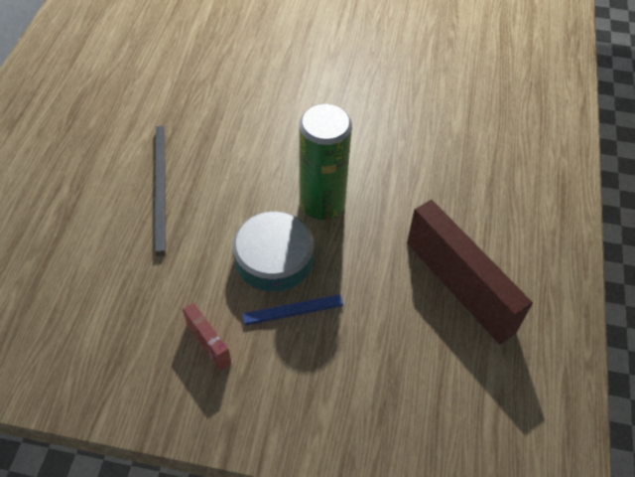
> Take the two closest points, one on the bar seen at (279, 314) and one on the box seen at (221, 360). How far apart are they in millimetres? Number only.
34
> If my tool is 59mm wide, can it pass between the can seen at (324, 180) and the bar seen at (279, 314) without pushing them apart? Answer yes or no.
yes
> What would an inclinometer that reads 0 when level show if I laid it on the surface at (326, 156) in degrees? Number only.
90
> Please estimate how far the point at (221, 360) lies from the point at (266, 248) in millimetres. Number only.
125
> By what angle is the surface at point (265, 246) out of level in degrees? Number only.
0
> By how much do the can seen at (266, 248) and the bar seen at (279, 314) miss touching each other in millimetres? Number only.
18
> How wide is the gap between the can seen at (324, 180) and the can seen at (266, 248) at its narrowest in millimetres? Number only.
24
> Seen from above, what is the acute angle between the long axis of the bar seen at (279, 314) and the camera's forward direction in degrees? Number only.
75
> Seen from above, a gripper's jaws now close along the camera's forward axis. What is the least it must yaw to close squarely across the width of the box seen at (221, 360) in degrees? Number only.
53
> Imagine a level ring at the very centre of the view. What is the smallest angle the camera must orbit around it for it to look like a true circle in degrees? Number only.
35
